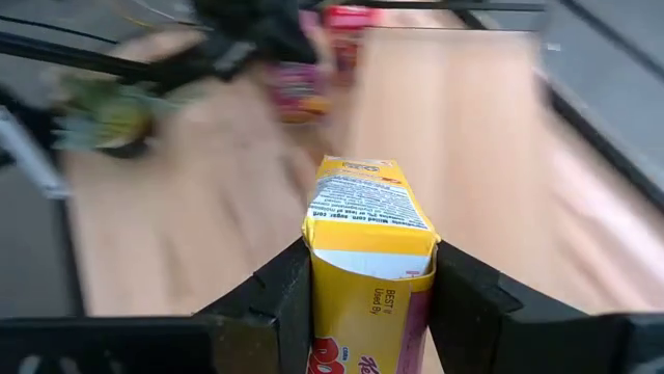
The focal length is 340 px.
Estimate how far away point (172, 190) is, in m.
0.518
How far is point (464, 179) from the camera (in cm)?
32.7
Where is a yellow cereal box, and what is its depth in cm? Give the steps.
Position in the image: (371, 238)
Edges: (312, 265), (434, 265)
Span in pixels = 434 - 312 = 122 px
Actual span ≈ 3.1 cm
Distance = focal length · actual span / span in pixels = 340 · 3.1 / 122 = 8.6 cm
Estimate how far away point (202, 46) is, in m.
0.617
